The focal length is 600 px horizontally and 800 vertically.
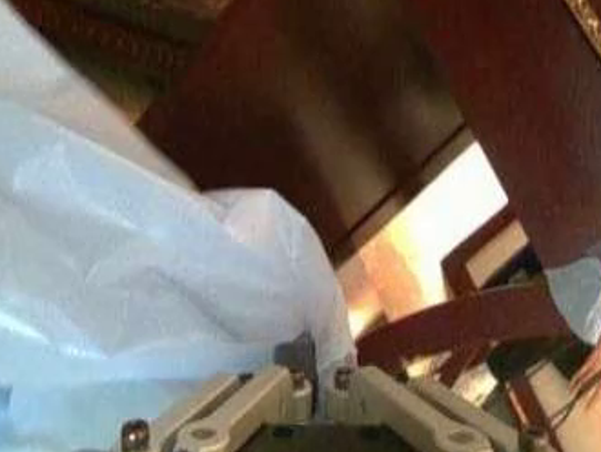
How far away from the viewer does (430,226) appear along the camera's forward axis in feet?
9.811

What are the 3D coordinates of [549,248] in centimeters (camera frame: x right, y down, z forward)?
(22.6, 1.4, 54.9)

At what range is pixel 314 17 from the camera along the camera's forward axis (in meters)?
0.767

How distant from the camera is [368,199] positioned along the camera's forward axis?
58.43 inches

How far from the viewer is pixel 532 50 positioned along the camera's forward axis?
555 mm

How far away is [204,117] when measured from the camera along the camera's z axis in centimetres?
78.6

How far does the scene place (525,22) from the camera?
22.02 inches

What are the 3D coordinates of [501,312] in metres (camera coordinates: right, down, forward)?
(0.192, 0.061, 0.580)

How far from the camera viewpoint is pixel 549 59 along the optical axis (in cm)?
54.9

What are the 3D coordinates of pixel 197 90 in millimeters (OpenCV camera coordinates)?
(-132, -131, 746)

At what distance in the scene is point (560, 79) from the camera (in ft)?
1.784

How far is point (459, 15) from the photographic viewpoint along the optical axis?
0.589 meters
